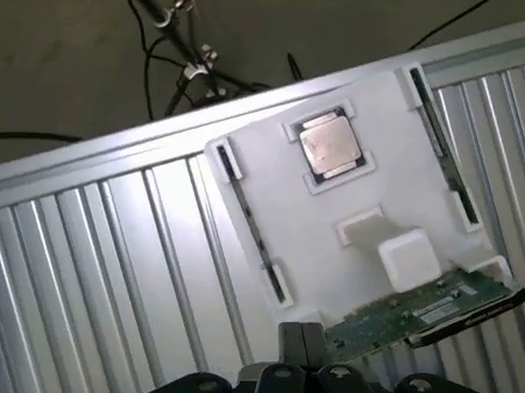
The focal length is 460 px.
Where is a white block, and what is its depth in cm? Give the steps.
Pixel: (406, 257)
Edge pixels: (399, 234), (420, 285)
Span in pixels = √((420 − 399)² + (285 − 234)²) = 55 px
Physical span ≈ 2.9 cm
Depth = focal length × physical span / span in pixels = 460 × 2.9 / 55 = 24.3 cm
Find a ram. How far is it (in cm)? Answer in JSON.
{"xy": [425, 306], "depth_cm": 33.9}
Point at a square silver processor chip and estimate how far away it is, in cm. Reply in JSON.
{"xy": [328, 145], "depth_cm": 37.5}
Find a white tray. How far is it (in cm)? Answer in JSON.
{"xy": [282, 184], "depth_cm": 38.7}
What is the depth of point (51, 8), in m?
1.257
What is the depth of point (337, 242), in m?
0.386
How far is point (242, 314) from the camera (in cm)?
39.4
